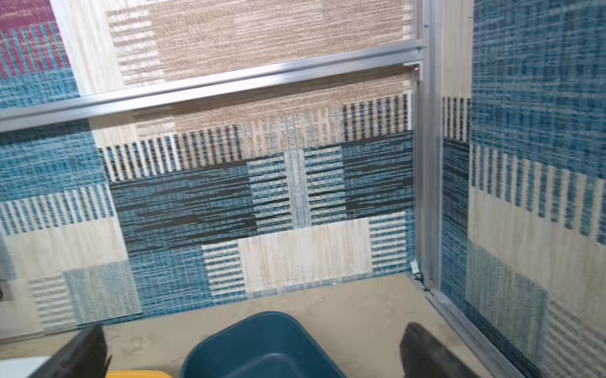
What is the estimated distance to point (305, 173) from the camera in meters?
0.56

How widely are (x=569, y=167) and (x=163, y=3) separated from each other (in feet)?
1.77

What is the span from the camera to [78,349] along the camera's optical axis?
0.07 metres

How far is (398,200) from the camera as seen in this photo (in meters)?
0.61

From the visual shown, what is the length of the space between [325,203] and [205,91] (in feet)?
0.95

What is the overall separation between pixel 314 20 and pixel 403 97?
0.20 meters

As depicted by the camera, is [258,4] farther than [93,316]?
No

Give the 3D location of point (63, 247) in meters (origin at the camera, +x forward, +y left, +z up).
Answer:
(0.501, 0.448, -0.102)

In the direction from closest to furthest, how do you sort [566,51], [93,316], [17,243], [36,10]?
[566,51], [36,10], [17,243], [93,316]

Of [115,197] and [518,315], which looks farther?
[115,197]

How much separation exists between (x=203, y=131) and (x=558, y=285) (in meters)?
0.51

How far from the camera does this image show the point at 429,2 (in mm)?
475

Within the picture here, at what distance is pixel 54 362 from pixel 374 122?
0.54m

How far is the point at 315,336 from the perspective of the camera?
48.8cm

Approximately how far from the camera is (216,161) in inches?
20.36

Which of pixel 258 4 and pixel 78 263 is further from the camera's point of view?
pixel 78 263

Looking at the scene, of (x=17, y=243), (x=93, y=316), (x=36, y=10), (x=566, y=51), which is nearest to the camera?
(x=566, y=51)

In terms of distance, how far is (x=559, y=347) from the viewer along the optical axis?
41.7 cm

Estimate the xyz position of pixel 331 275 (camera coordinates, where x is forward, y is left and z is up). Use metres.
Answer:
(0.627, -0.050, -0.160)

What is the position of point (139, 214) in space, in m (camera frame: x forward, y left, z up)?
(0.514, 0.303, -0.043)

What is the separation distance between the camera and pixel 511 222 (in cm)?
44.2

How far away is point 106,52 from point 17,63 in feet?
0.46

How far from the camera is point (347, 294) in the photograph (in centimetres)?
57.5
